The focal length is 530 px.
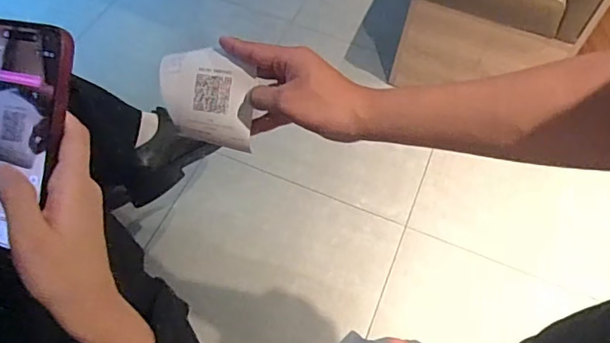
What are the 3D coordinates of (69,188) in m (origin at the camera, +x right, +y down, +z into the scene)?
(-0.142, 0.010, 0.322)

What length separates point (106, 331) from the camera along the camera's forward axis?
1.146 feet

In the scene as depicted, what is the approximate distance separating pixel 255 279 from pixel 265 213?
0.653 feet

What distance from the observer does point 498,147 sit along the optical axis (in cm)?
39.5

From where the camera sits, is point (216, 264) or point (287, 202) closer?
point (216, 264)

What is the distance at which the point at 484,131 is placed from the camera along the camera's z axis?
0.39 metres

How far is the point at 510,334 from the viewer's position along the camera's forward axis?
131.5cm

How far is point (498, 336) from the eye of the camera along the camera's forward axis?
1314 mm

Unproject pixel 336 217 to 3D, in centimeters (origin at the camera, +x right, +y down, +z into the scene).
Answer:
(8.9, 13.0, 148.7)

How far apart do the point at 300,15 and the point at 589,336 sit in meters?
1.53

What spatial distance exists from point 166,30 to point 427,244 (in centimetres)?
112.9

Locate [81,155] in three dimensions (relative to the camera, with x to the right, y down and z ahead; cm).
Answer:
(-14.1, -1.0, 33.5)

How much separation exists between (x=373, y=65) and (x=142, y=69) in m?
0.78

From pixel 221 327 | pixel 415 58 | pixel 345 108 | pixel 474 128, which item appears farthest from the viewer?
pixel 415 58

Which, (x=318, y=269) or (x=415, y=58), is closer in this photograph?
(x=318, y=269)

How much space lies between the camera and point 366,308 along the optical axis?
1355 millimetres

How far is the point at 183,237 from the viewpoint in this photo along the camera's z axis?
4.537 ft

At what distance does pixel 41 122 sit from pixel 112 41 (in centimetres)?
156.1

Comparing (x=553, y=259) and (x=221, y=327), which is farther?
(x=553, y=259)

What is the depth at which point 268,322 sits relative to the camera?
1291 mm

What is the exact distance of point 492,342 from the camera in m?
1.31

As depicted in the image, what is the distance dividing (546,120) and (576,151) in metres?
0.03

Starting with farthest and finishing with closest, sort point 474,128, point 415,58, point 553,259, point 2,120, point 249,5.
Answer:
point 249,5 → point 415,58 → point 553,259 → point 474,128 → point 2,120
